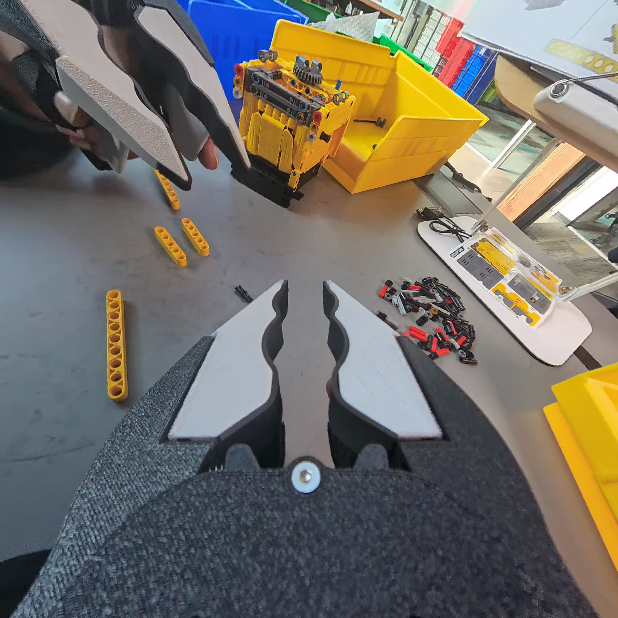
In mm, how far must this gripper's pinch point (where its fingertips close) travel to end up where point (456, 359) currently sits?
170

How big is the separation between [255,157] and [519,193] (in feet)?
8.567

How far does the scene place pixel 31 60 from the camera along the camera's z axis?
0.134 meters

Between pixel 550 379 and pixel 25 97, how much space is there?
1.591 ft

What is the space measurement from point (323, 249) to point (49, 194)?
22.9 cm

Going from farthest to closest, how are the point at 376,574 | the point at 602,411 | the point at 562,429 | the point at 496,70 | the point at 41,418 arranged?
the point at 496,70, the point at 562,429, the point at 602,411, the point at 41,418, the point at 376,574

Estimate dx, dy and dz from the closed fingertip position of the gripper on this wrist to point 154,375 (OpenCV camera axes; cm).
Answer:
(-9.2, 5.4, 0.2)

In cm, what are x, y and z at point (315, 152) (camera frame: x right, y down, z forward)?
(0.7, -16.9, 28.0)

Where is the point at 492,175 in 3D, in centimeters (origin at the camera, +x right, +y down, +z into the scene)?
(215.3, -155.7, 303.4)

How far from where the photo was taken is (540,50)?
0.724 ft

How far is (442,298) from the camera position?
0.912 ft

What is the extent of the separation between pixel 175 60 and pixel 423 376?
20.0cm

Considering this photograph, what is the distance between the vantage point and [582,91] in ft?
0.675

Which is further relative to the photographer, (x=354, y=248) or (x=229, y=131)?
(x=354, y=248)

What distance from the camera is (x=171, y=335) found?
170 millimetres

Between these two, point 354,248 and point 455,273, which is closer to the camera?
point 354,248

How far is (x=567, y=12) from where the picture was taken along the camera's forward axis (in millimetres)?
211

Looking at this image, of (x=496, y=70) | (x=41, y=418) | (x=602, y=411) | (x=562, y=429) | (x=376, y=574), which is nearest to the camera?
(x=376, y=574)

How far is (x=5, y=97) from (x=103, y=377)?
0.656ft

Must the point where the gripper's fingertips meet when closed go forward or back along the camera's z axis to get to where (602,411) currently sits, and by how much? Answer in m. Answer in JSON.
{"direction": "forward", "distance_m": 0.026}

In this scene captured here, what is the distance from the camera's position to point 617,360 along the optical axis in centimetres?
31.7

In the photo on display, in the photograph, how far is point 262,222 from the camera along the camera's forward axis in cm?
26.4

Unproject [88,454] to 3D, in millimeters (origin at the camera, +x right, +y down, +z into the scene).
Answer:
(-106, 70, 125)

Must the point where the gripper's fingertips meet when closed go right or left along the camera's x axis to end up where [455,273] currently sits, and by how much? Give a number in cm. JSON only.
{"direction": "right", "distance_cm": 18.0}

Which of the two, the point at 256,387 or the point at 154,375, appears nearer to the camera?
the point at 256,387

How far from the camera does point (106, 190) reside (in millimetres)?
224

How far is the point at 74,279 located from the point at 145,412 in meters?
0.160
